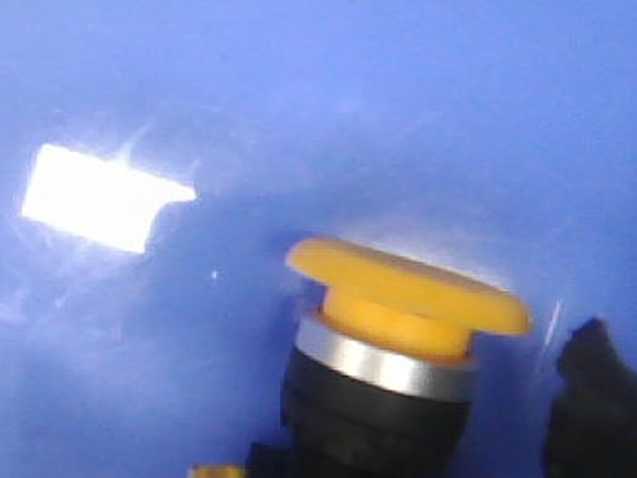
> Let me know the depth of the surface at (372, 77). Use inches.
6.4 in
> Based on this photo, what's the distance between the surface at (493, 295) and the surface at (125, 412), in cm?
6.9 cm
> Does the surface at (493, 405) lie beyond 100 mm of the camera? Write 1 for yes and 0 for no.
1
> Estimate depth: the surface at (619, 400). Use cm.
10.4 cm
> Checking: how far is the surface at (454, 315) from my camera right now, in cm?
13.4 cm
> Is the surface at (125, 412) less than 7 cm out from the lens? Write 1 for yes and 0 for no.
0
